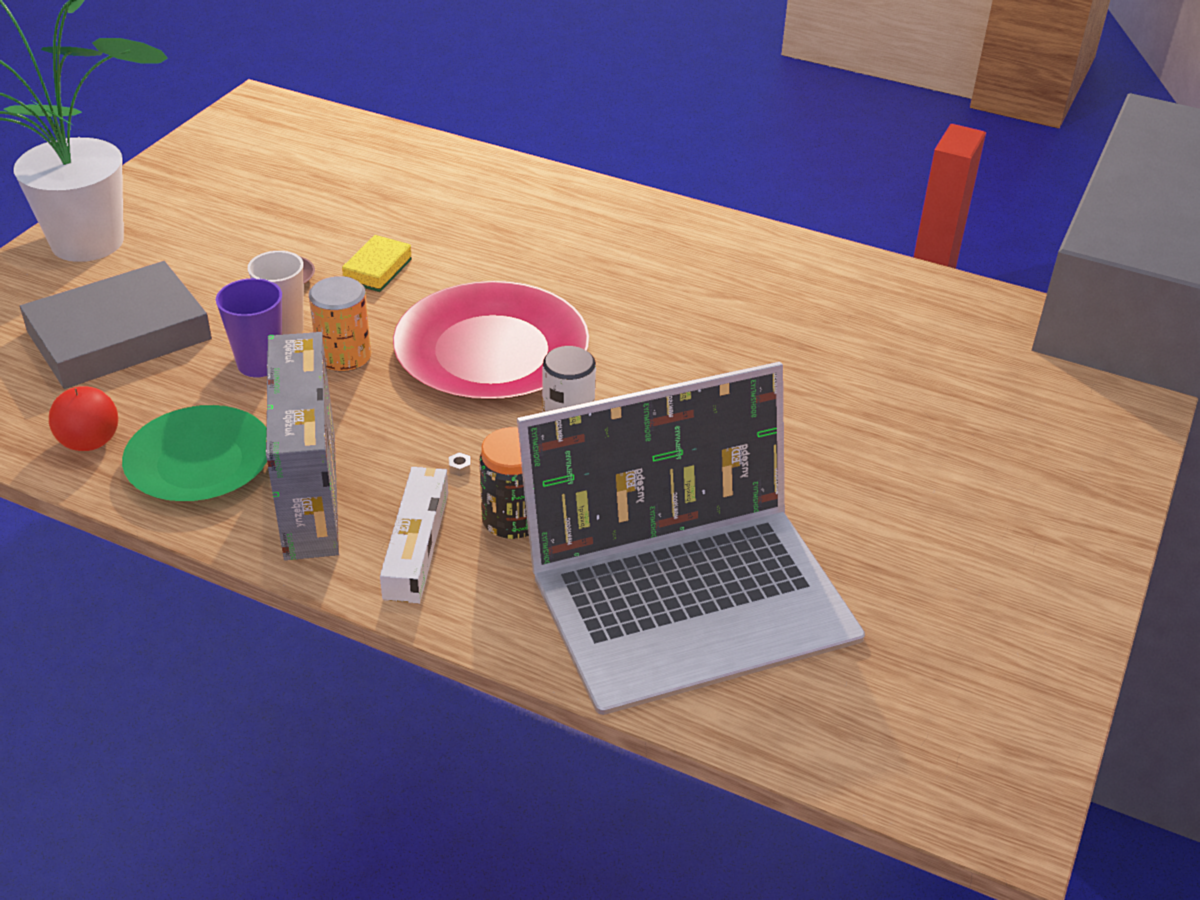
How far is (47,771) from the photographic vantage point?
2506mm

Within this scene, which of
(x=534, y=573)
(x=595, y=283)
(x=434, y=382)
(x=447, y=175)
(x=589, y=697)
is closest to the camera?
(x=589, y=697)

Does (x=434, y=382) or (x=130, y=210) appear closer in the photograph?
(x=434, y=382)

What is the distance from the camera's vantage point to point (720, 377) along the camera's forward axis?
1.64 meters

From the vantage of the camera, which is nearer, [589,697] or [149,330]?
[589,697]

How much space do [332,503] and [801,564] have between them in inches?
21.40

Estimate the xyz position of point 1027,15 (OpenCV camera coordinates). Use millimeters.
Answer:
(1233, -1253, 4176)

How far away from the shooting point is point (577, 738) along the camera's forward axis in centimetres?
258.7

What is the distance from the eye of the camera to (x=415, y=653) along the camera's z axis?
159.4 centimetres

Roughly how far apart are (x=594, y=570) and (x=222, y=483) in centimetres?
47.7

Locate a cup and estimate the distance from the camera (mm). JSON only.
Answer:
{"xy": [288, 282], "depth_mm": 1936}

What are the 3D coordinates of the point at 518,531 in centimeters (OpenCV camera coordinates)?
(-9.6, 9.6, 170.5)

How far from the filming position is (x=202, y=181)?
7.597 ft

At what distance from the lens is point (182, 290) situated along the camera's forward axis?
2011mm

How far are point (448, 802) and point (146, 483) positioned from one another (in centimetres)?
96.0

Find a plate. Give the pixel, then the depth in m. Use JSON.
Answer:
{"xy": [196, 453], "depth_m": 1.816}

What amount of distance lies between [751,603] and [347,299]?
2.210 feet

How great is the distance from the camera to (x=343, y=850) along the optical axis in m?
2.40

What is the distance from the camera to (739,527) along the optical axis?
1728 millimetres
